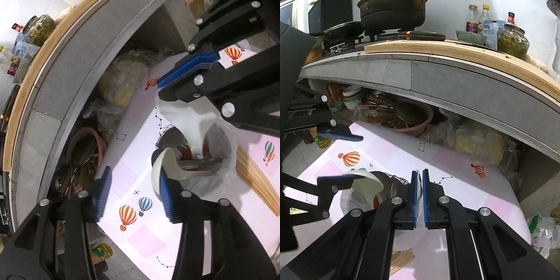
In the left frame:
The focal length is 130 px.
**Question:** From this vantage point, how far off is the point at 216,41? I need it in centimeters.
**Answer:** 6.1 centimeters

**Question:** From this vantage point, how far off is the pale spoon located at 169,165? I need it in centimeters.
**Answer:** 14.1 centimeters

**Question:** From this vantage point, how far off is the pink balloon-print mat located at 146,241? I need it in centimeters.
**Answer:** 30.0 centimeters

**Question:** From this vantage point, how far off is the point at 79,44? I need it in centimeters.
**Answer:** 13.4 centimeters

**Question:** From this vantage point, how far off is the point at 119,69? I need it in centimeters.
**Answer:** 37.2 centimeters

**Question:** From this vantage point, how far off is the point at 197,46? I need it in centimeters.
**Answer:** 6.8 centimeters

